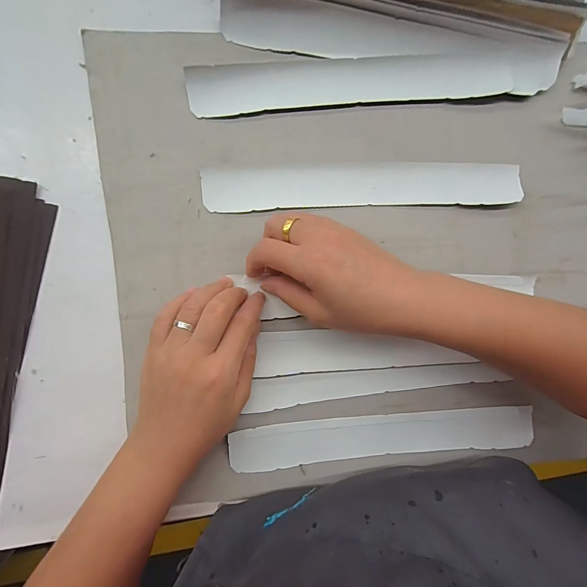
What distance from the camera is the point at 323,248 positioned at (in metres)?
0.213

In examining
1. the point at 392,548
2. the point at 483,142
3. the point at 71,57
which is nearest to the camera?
the point at 392,548

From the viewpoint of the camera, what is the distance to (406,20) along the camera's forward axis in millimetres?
253

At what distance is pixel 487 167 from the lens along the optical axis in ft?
0.934

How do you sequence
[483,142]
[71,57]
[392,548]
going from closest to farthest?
[392,548], [71,57], [483,142]

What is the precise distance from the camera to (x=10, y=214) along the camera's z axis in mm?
244

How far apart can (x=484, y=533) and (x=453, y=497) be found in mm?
22

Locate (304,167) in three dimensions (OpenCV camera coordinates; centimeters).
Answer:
(0.9, -10.2, 27.1)

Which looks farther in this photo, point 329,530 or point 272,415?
point 272,415

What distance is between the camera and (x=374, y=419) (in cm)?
28.8

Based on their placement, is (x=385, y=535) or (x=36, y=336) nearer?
(x=385, y=535)

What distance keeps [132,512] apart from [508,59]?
1.431 ft

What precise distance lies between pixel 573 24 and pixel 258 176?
0.904 ft

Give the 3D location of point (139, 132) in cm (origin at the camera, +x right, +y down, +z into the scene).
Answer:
(-11.6, -12.2, 25.2)

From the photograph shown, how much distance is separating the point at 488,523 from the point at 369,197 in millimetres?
228

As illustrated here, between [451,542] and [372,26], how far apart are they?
0.336 meters

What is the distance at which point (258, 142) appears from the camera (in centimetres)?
26.2

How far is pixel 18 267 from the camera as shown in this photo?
24.6 centimetres

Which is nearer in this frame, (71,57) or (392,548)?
(392,548)

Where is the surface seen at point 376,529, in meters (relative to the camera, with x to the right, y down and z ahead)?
(0.045, 0.126, 0.178)

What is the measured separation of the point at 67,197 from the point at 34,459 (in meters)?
0.206

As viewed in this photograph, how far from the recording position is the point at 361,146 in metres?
0.274

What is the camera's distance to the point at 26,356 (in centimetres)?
25.4
